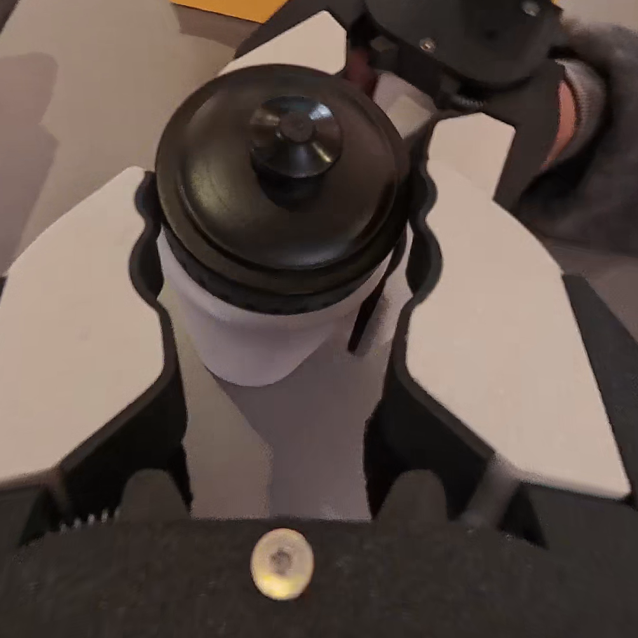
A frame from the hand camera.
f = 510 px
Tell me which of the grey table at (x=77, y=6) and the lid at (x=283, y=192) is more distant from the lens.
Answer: the grey table
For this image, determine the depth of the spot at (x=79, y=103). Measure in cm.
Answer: Close to 33.7 centimeters.
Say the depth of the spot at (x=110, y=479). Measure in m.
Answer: 0.071 meters from the camera.
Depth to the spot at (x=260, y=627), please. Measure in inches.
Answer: Depth: 2.0 inches.
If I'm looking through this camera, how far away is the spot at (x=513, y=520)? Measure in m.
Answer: Close to 0.070 meters.
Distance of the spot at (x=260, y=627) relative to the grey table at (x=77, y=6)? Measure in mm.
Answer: It's about 450 millimeters.
